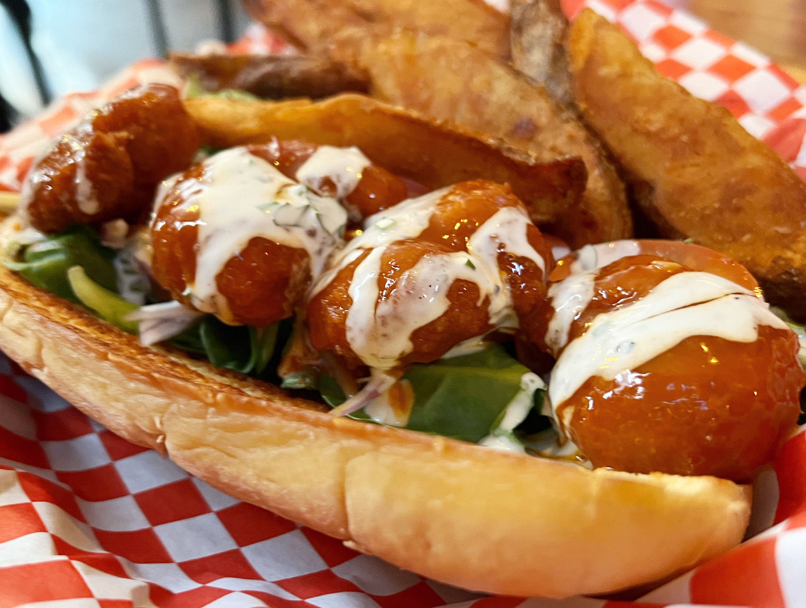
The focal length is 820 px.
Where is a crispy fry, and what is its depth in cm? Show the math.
Position in the image: (394, 145)
Opposite edges: (184, 103), (581, 184)
Size in pixels = √((581 - 184)² + (184 - 103)²) = 405 px
Actual size ≈ 8.4 cm
Distance = focal length · actual size / size in pixels = 820 · 8.4 / 405 = 17.0 cm
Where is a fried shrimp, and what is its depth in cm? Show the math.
Position in the image: (111, 160)
Opposite edges: (28, 218), (184, 110)
Size in pixels = √((184 - 28)² + (218 - 110)²) = 190 px
Actual size ≈ 3.9 cm
Distance = focal length · actual size / size in pixels = 820 · 3.9 / 190 = 16.8 cm
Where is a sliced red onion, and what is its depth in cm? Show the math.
Position in the image: (162, 321)
Opposite edges: (126, 319), (203, 313)
Size in pixels = √((203 - 126)² + (319 - 313)²) = 77 px
Actual size ≈ 1.6 cm
Distance = focal length · actual size / size in pixels = 820 · 1.6 / 77 = 17.0 cm
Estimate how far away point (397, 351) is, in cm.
13.7
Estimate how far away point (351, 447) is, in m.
0.131
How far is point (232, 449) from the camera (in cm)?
14.0
